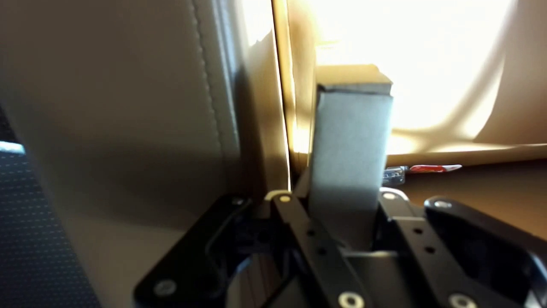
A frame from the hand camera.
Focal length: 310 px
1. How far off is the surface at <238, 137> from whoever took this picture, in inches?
about 5.3 in
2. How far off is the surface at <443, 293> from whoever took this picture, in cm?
about 7.1 cm
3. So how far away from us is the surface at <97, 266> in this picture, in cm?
about 17.6 cm
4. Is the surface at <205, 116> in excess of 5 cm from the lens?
yes
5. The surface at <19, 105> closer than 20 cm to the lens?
yes
